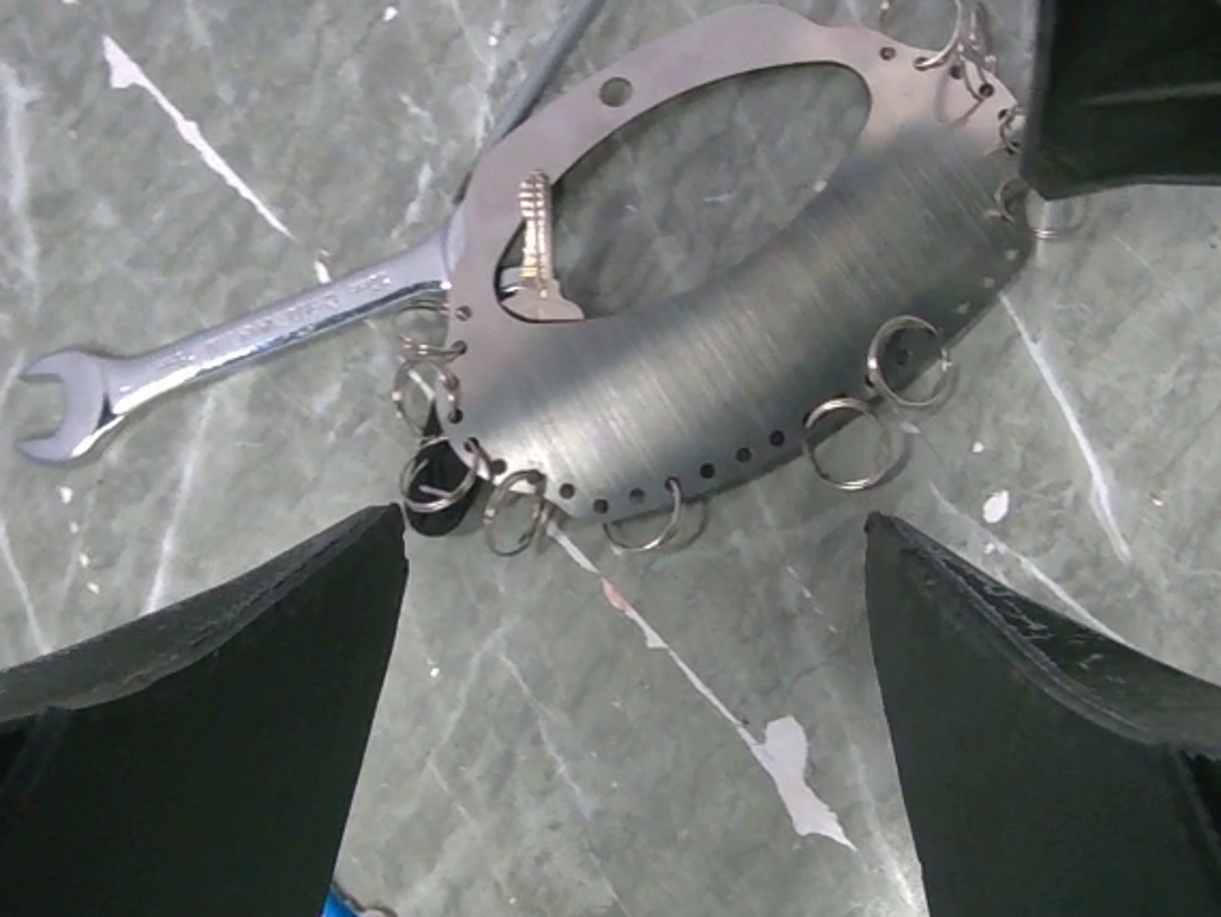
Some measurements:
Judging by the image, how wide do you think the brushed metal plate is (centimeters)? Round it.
11 centimeters, roughly.
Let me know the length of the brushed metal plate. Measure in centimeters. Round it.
It's 17 centimeters long.
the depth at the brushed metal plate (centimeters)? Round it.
It's roughly 24 centimeters from the lens.
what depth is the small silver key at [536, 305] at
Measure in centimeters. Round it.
The camera is 25 centimeters from the small silver key at [536, 305].
